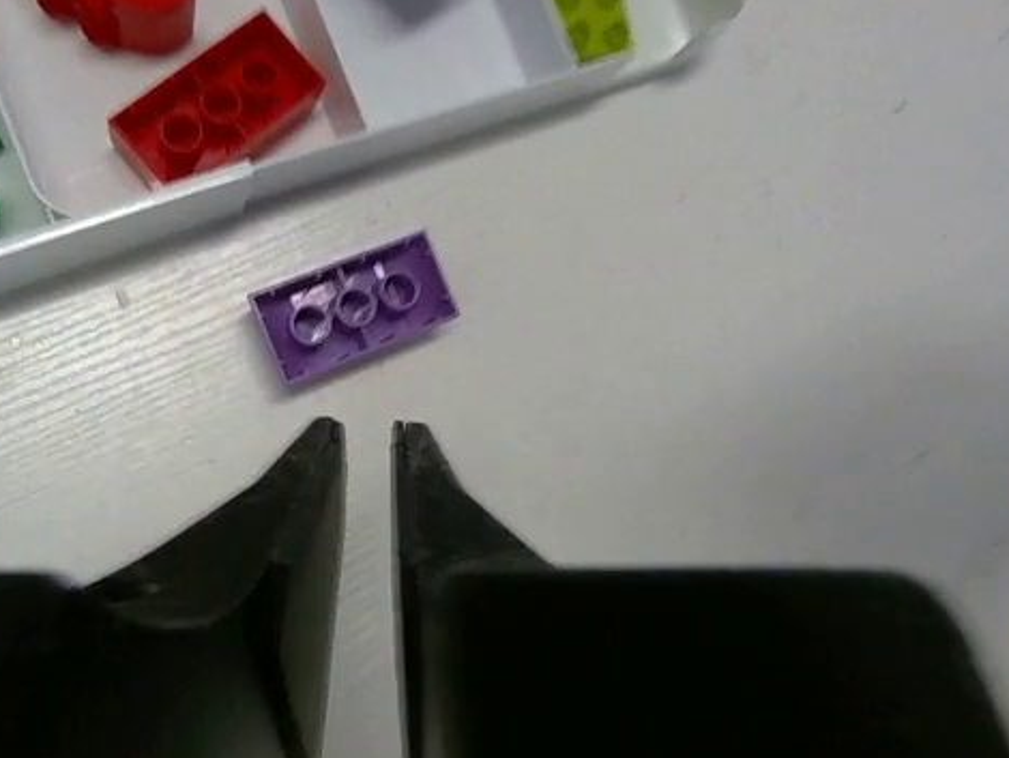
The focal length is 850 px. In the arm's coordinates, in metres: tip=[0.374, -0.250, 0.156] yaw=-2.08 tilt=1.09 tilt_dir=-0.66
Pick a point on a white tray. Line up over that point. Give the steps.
White tray: at (383, 41)
Where the gripper would land: (265, 469)
Error right in the image ≈ 0.036 m
Error up in the image ≈ 0.155 m
Image right, in the arm's axes = (cos(yaw), sin(yaw)) = (cos(-2.08), sin(-2.08)) = (-0.487, -0.873)
Image up, in the arm's axes = (-sin(yaw), cos(yaw)) = (0.873, -0.487)
Move = error right · image right + error up · image up = 0.036 · (-0.487, -0.873) + 0.155 · (0.873, -0.487) = (0.118, -0.107) m
New position = tip + move = (0.374, -0.250) + (0.118, -0.107) = (0.492, -0.357) m
Distance to move = √(0.118² + (-0.107)²) = 0.159 m
Lined up to begin with (within 0.02 m)? 0.159 ≥ 0.02, so no
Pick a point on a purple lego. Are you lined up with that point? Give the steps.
Purple lego: at (368, 303)
Where the gripper would land: (265, 469)
Error right in the image ≈ 0.029 m
Error up in the image ≈ 0.054 m
Image right, in the arm's axes = (cos(yaw), sin(yaw)) = (cos(-2.08), sin(-2.08)) = (-0.487, -0.873)
Image up, in the arm's axes = (-sin(yaw), cos(yaw)) = (0.873, -0.487)
Move = error right · image right + error up · image up = 0.029 · (-0.487, -0.873) + 0.054 · (0.873, -0.487) = (0.033, -0.052) m
New position = tip + move = (0.374, -0.250) + (0.033, -0.052) = (0.407, -0.302) m
Distance to move = √(0.033² + (-0.052)²) = 0.062 m
Lined up (within 0.02 m)? 0.062 ≥ 0.02, so no
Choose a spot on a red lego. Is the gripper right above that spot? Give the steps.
Red lego: at (250, 84)
Where the gripper would land: (265, 469)
Error right in the image ≈ -0.013 m
Error up in the image ≈ 0.123 m
Image right, in the arm's axes = (cos(yaw), sin(yaw)) = (cos(-2.08), sin(-2.08)) = (-0.487, -0.873)
Image up, in the arm's axes = (-sin(yaw), cos(yaw)) = (0.873, -0.487)
Move = error right · image right + error up · image up = -0.013 · (-0.487, -0.873) + 0.123 · (0.873, -0.487) = (0.114, -0.049) m
New position = tip + move = (0.374, -0.250) + (0.114, -0.049) = (0.488, -0.299) m
Distance to move = √(0.114² + (-0.049)²) = 0.124 m
Lined up (within 0.02 m)? 0.124 ≥ 0.02, so no
